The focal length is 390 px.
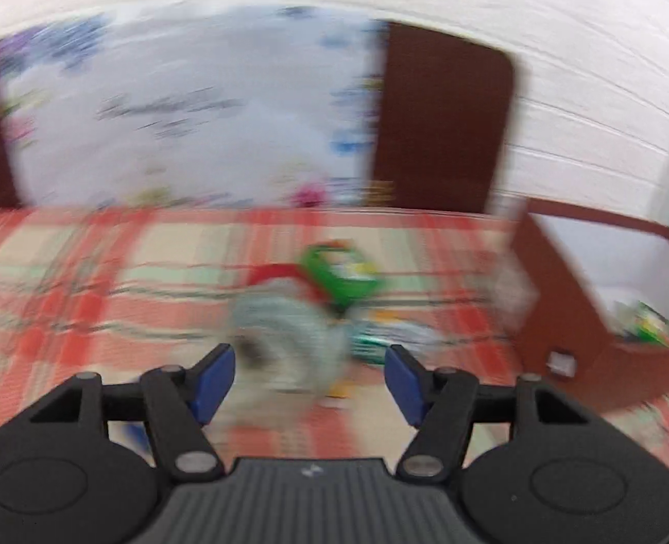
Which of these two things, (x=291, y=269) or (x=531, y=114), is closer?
(x=291, y=269)

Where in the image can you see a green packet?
(644, 323)

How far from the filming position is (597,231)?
0.335m

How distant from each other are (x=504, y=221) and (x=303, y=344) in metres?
0.355

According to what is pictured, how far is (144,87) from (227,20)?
0.116m

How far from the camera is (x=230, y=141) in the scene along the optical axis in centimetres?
40.4

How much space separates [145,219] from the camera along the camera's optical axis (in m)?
0.386

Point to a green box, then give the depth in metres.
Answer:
(340,274), 0.303 metres

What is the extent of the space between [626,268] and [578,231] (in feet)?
0.409

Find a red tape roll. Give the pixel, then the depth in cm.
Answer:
[273,274], 31.4 cm

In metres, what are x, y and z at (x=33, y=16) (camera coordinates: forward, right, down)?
(0.272, -0.354, -0.307)

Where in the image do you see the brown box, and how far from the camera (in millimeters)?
[577,343], 217 millimeters

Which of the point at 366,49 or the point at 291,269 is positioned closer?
the point at 291,269

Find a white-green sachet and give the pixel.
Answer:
(386,338)

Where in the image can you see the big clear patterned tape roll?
(288,338)

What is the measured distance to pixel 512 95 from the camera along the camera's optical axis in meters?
0.416

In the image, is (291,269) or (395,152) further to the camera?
(395,152)

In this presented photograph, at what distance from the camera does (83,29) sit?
29.2 centimetres

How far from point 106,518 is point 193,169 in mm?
426

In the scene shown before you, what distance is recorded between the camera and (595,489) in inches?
1.85

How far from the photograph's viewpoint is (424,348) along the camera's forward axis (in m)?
0.272

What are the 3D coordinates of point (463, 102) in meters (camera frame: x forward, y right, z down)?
(0.415, 0.159, -0.203)

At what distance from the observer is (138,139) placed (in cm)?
38.1
